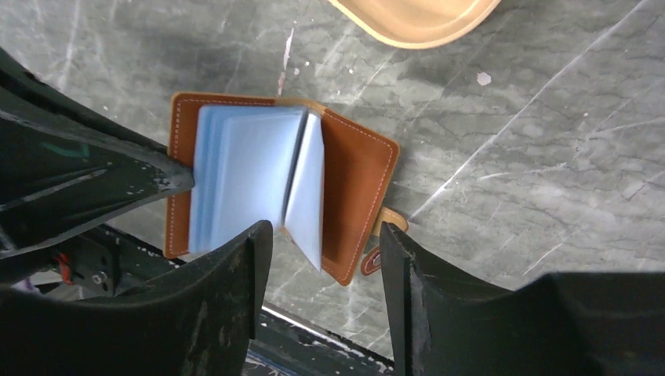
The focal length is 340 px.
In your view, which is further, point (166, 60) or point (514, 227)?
point (166, 60)

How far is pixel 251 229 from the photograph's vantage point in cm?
13.2

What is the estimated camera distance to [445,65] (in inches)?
7.52

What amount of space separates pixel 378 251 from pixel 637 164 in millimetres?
158

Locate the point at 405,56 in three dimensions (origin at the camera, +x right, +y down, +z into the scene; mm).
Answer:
(39, -75, 196)

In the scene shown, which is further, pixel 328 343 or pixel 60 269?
pixel 60 269

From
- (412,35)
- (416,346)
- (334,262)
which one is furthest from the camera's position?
(334,262)

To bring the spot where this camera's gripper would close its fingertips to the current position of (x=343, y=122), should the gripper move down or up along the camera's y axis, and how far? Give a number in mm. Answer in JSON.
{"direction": "up", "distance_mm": 59}

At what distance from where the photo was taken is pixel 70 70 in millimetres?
276

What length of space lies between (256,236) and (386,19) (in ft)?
0.46

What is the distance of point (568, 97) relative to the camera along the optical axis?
0.18 meters

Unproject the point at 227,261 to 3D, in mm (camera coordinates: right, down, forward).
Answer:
(-32, 21, 97)

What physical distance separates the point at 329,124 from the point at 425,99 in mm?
61

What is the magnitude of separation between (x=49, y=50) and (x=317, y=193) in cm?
25.9

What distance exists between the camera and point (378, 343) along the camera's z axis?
10.92 inches

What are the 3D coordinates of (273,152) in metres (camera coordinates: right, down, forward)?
(-0.040, -0.021, 0.211)

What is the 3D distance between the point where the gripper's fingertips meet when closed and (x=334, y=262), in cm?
10.2

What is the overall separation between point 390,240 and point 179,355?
0.238ft

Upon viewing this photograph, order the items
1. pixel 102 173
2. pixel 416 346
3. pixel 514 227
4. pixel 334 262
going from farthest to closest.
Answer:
pixel 334 262, pixel 514 227, pixel 102 173, pixel 416 346

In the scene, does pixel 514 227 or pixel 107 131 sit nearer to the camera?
pixel 107 131

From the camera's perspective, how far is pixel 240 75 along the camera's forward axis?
23.1cm

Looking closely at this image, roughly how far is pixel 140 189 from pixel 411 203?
0.16 metres

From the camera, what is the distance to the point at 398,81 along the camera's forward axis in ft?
0.66

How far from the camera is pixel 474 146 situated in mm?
201

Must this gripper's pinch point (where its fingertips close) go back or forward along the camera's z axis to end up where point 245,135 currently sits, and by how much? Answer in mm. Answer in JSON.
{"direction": "forward", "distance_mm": 41}

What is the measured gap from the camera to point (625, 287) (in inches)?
1.30

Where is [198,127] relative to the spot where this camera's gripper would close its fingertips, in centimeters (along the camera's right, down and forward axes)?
(-6.7, -4.9, 2.7)
